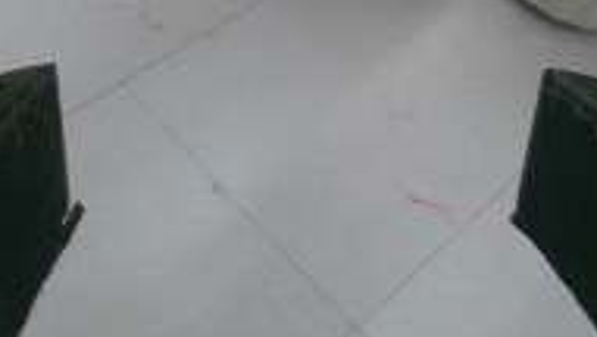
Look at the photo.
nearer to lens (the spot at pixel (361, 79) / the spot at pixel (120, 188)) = the spot at pixel (120, 188)
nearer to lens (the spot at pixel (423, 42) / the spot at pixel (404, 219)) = the spot at pixel (404, 219)
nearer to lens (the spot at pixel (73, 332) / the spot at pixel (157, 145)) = the spot at pixel (73, 332)
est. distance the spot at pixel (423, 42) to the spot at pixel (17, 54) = 12 cm
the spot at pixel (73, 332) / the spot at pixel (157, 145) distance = 5 cm
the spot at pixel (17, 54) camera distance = 19 cm
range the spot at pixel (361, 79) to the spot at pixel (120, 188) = 8 cm
